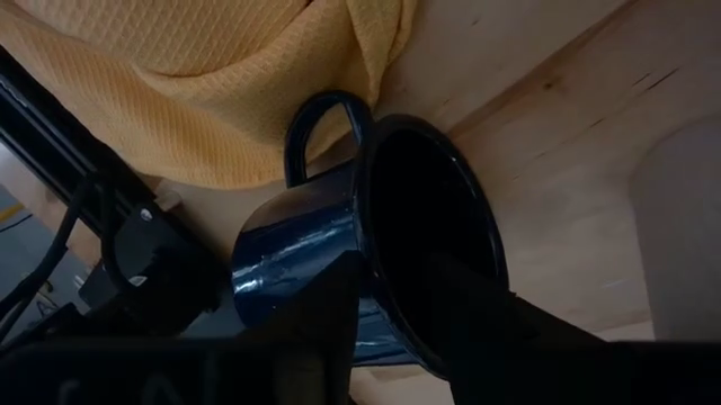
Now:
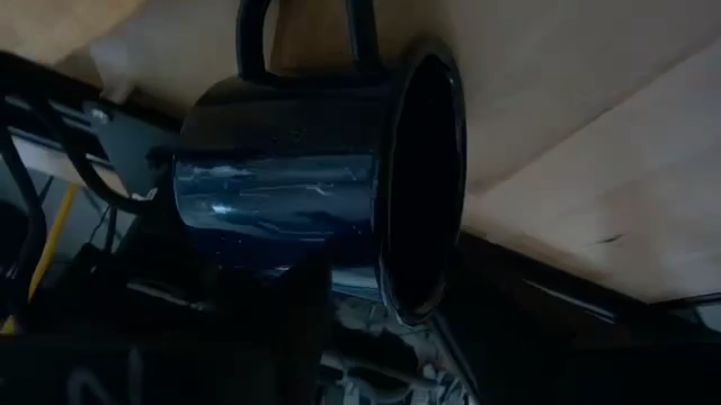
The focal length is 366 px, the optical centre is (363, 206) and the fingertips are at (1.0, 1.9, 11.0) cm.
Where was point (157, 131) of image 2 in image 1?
[176, 236]
